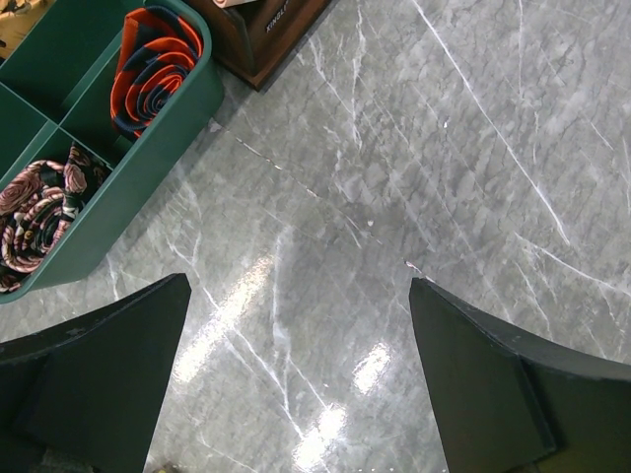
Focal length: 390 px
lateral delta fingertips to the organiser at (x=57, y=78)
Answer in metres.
Estimate: 0.208 m to the left.
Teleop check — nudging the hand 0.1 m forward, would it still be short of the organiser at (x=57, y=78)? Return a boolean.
True
